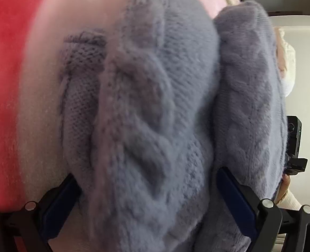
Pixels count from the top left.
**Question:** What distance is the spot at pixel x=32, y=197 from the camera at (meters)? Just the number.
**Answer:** 0.066

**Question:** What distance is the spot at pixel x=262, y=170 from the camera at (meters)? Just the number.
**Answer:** 0.088

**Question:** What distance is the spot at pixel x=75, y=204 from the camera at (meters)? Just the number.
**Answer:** 0.086

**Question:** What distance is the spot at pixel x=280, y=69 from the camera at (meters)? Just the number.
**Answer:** 0.428

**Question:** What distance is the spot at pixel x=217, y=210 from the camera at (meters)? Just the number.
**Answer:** 0.099

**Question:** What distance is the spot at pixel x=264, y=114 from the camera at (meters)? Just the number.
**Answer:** 0.088

